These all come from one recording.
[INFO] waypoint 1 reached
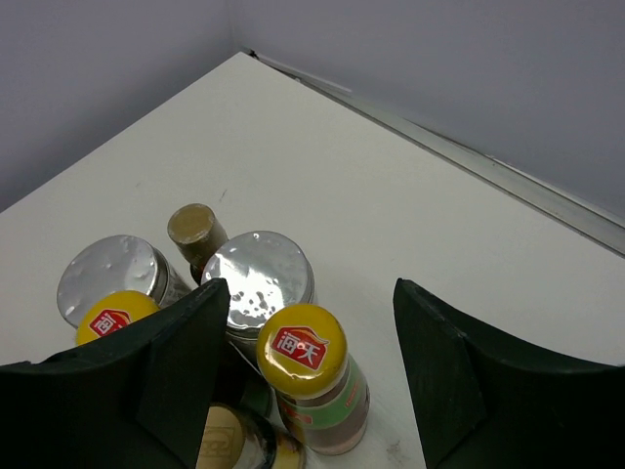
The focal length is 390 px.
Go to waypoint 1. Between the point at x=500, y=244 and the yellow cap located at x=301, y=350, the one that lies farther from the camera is the point at x=500, y=244.
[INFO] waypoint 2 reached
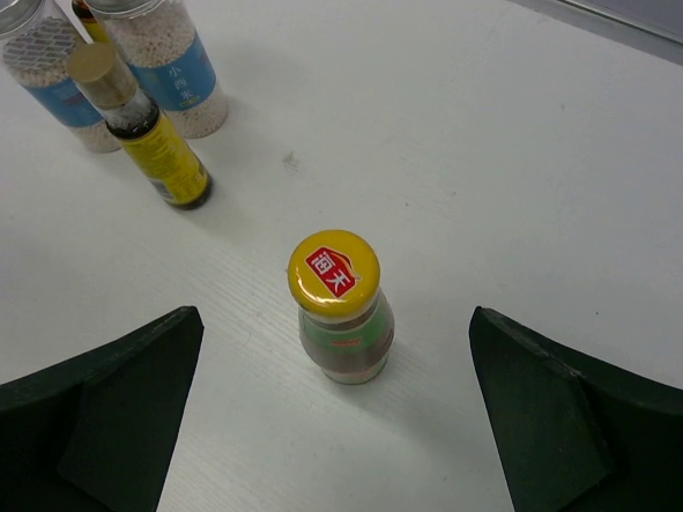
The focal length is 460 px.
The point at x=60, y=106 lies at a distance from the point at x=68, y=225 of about 3.9 inches.
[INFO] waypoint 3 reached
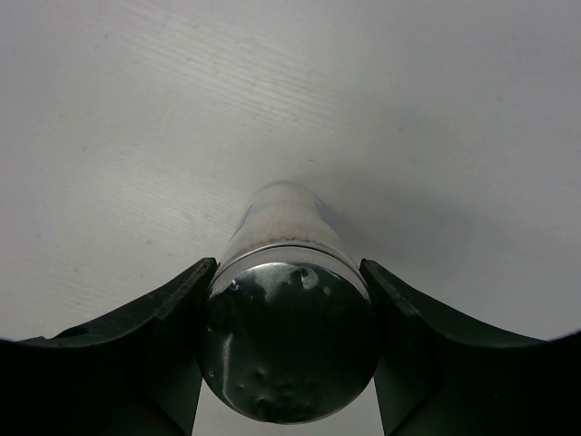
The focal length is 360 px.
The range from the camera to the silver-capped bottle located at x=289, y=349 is 3.9 inches.
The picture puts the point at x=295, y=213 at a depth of 6.0 inches.
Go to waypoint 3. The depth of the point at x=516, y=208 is 9.8 inches.
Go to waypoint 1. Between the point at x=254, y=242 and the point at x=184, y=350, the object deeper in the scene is the point at x=254, y=242.
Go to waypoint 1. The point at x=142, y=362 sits 3.1 inches from the camera.
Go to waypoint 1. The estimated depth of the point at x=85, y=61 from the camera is 18.4 inches.
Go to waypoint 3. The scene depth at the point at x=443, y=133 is 9.4 inches.
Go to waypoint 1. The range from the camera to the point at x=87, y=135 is 20.4 inches.
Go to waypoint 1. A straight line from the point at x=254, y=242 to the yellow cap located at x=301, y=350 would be 3.4 inches long.
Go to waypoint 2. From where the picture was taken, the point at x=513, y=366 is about 4.4 inches away.
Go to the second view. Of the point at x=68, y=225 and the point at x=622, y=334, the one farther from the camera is the point at x=68, y=225.
